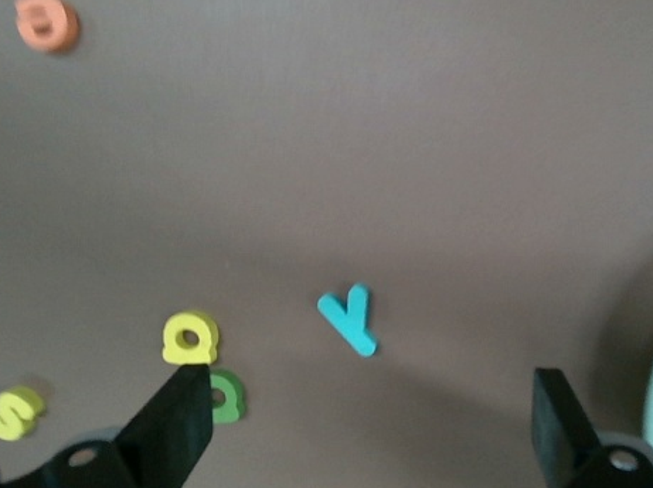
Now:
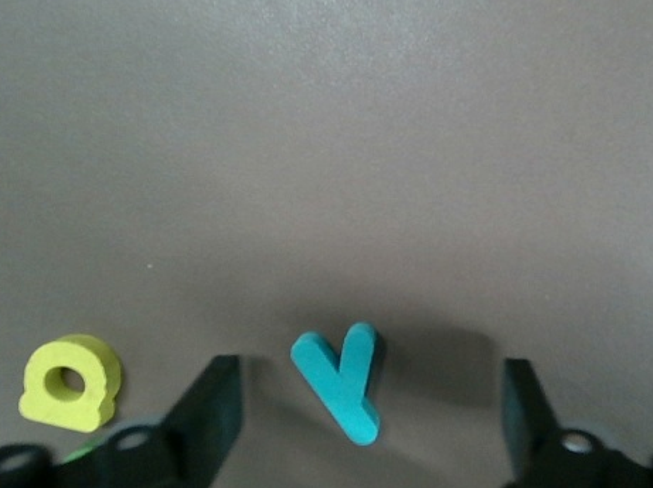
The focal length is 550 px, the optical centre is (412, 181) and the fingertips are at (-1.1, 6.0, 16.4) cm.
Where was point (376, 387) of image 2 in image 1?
[371, 321]
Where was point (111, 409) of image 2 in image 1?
[215, 353]
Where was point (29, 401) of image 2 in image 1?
[167, 351]
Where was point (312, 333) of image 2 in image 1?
[329, 293]
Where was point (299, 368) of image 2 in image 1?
[323, 313]
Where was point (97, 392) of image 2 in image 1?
[206, 342]
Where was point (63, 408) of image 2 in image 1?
[188, 354]
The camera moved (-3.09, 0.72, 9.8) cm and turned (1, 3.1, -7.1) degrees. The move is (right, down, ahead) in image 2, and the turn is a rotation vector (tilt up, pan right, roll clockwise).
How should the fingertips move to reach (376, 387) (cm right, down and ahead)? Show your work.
Same point in image 1: (371, 321)
Lens distortion: small
Corrected for the turn = (371, 321) rotated by (-1, -3.1, 7.1) degrees = (323, 324)
Shift in y = 324 - 387 = -63 px
Pixels from centre = 324 - 181 = 143 px
Depth = (focal length * move down - pixels from centre * move ahead) / shift = (550 * 0.72 - 143 * 9.8) / (-63) = (396 - 1401.4) / (-63) = -1005.4 / (-63) = 16.0 cm
Right of the camera = (x - centre x) * depth / focal length = (376 - 412) * 16.0 / 550 = -1.0 cm
Down from the camera = (y - centre y) * depth / focal length = (387 - 181) * 16.0 / 550 = 6.0 cm
Offset = (right, down, depth) - fingertips = (-1.0, 6.0, 16.0) - (-1.1, 6.0, 16.4) = (0.1, 0.0, -0.4) cm
Would closing now pinch that exact spot? yes
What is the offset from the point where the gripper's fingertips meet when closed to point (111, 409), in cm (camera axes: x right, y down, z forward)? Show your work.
Same point in image 1: (215, 353)
Lens distortion: small
Corrected for the turn = (215, 353) rotated by (-1, -3.1, 7.1) degrees = (159, 339)
Shift in y = 339 - 409 = -70 px
Pixels from centre = 339 - 181 = 158 px
Depth = (focal length * move down - pixels from centre * move ahead) / shift = (550 * 0.72 - 158 * 9.8) / (-70) = (396 - 1548.4) / (-70) = -1152.4 / (-70) = 16.5 cm
Right of the camera ~ -9.2 cm
Down from the camera ~ 6.9 cm
Offset = (right, down, depth) - fingertips = (-9.2, 6.9, 16.5) - (-1.1, 6.0, 16.4) = (-8.1, 0.9, 0.1) cm
Would closing now pinch that exact spot? no
